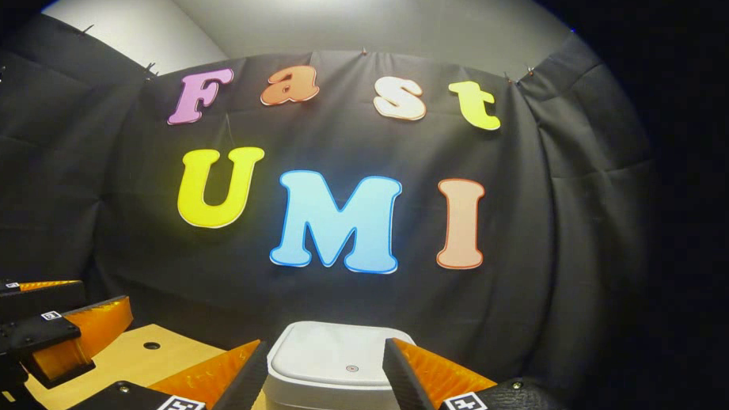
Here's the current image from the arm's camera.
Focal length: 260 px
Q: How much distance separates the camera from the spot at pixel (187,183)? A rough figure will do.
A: About 66 cm.
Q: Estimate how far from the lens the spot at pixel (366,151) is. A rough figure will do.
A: About 74 cm.
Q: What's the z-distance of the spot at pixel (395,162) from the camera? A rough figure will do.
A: About 74 cm.
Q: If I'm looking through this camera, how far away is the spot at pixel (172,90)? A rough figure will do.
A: About 73 cm.
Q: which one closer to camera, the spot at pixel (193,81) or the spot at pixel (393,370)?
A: The spot at pixel (393,370).
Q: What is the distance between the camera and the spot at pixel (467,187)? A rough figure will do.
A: About 74 cm.
